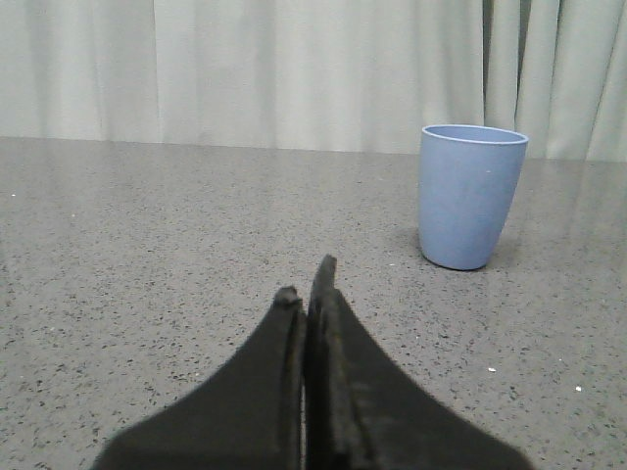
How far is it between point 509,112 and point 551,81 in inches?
3.11

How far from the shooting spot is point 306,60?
740 mm

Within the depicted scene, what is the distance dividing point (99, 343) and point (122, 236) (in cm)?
16.3

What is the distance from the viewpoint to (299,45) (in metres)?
0.732

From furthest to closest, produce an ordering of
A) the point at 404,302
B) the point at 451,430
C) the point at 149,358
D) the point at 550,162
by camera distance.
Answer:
the point at 550,162
the point at 404,302
the point at 149,358
the point at 451,430

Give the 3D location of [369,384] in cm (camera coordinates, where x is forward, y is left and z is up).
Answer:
(7.6, -0.9, -2.7)

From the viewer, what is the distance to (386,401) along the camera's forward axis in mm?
71

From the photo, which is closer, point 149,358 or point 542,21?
point 149,358

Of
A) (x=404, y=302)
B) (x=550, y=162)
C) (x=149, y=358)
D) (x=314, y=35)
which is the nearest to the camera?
(x=149, y=358)

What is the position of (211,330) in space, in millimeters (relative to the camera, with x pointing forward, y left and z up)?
(290, 62, -71)

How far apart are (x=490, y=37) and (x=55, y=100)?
26.60 inches

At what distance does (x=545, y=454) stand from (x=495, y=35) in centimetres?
66.4

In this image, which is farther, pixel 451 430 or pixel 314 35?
pixel 314 35

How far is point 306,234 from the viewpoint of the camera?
442 millimetres

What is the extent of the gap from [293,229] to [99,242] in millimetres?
168

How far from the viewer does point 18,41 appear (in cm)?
71.9

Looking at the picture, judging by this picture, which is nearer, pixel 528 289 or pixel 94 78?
pixel 528 289

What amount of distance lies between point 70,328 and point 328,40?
1.895ft

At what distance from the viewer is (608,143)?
0.804 meters

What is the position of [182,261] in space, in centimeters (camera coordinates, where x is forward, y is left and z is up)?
(37.8, 10.3, -3.8)

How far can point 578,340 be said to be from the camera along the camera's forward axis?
0.980ft

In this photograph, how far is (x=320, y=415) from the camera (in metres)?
0.083

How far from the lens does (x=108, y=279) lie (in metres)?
0.345
